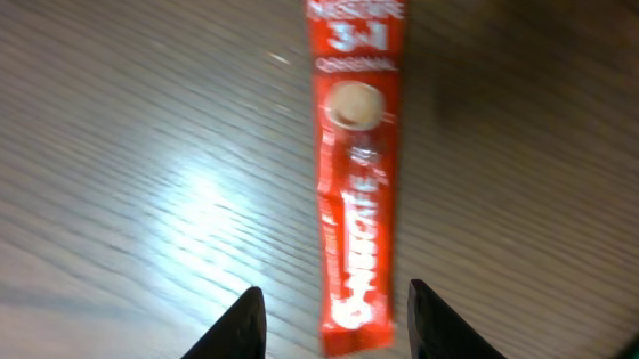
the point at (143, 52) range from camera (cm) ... 13.7
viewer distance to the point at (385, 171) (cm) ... 14.1
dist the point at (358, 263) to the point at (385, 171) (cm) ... 4.0
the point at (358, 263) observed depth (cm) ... 15.0
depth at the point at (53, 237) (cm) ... 16.1
